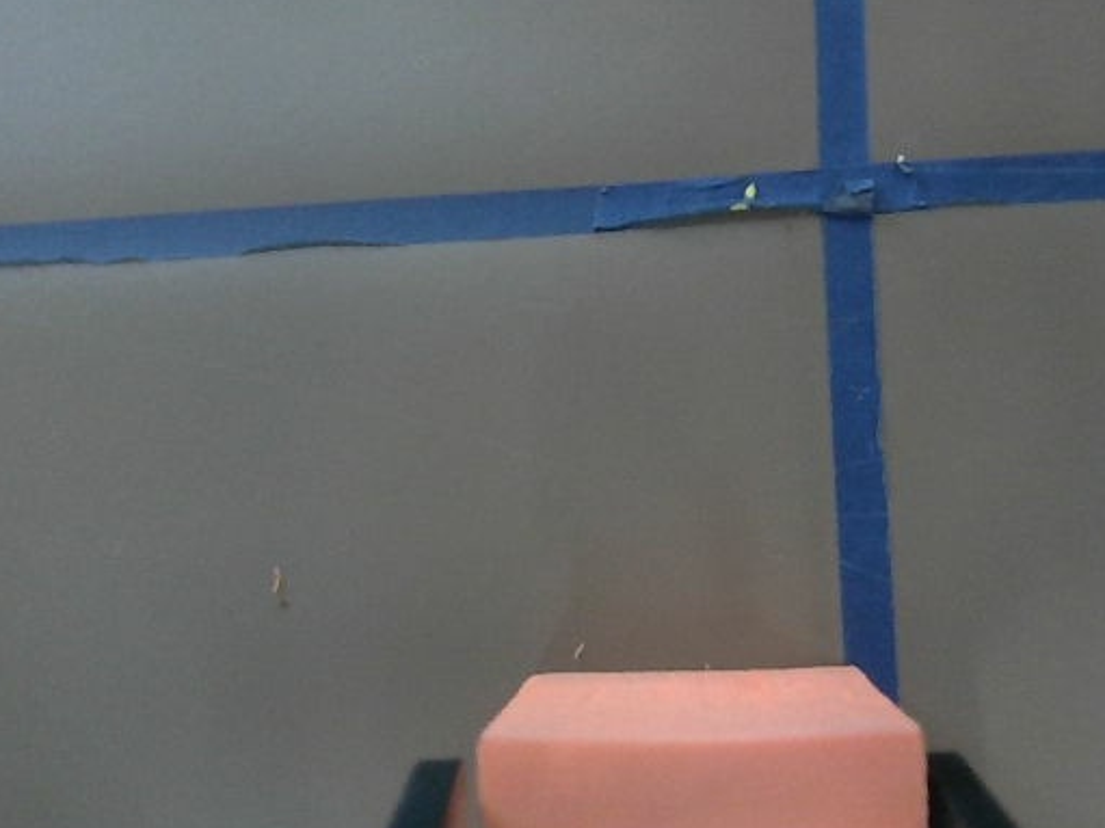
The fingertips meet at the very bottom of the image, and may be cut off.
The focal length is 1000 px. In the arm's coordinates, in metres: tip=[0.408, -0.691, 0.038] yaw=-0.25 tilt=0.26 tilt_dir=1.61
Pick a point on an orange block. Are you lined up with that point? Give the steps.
Orange block: pixel (675, 813)
Spot straight below the gripper: (686, 805)
Offset right in the image ≈ -0.001 m
Offset up in the image ≈ 0.004 m
Image right, in the arm's axes = (cos(yaw), sin(yaw)) = (cos(-0.25), sin(-0.25)) = (0.969, -0.247)
Image up, in the arm's axes = (-sin(yaw), cos(yaw)) = (0.247, 0.969)
Move = offset right × image right + offset up × image up = -0.001 × (0.969, -0.247) + 0.004 × (0.247, 0.969) = (0.000, 0.004) m
Target = tip + move = (0.408, -0.691) + (0.000, 0.004) = (0.408, -0.687) m
Length of the move = √(0.000² + 0.004²) = 0.004 m
Lined up (within 0.02 m)? 0.004 < 0.02, so yes
